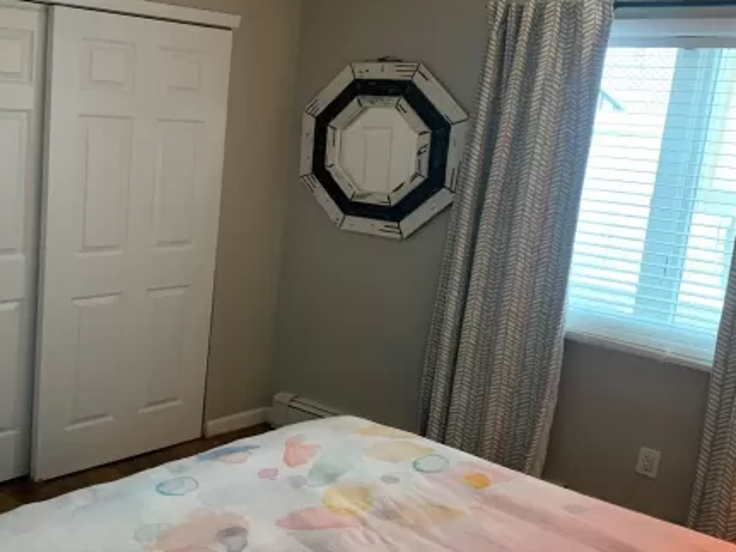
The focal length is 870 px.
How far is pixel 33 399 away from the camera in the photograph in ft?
11.1

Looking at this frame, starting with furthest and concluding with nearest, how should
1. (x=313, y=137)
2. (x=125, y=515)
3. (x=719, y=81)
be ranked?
1. (x=313, y=137)
2. (x=719, y=81)
3. (x=125, y=515)

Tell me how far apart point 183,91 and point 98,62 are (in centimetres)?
39

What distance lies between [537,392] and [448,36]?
1425mm

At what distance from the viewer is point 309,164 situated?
3.92 meters

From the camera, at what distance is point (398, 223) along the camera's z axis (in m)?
3.64

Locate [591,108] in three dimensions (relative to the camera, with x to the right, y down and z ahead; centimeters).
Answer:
(78, -58, 301)

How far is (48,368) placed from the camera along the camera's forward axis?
3349mm

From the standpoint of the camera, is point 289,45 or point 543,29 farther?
point 289,45

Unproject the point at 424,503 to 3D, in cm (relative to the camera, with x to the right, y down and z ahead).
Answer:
(14, 55, 211)

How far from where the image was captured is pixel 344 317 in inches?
154

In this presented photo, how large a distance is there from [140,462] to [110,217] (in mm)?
1061

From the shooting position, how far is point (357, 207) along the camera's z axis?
3782 mm

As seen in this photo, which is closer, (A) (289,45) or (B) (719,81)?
(B) (719,81)

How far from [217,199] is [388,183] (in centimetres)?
75

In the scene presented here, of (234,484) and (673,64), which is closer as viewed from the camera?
(234,484)

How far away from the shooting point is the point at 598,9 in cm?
296

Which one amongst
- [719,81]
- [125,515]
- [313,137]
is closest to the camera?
[125,515]

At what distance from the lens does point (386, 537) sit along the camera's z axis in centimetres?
193

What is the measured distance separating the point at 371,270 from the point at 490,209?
0.76 meters

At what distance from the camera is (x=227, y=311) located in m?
3.97

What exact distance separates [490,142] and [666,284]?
0.81 metres

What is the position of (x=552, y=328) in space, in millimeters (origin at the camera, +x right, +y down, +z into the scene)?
(662, 190, 3136)
